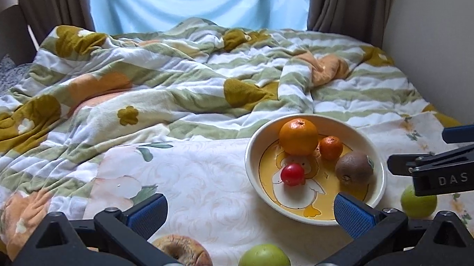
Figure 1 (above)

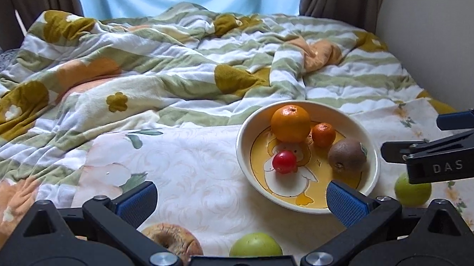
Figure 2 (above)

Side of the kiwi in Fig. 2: right.
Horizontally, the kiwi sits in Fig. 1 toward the right.
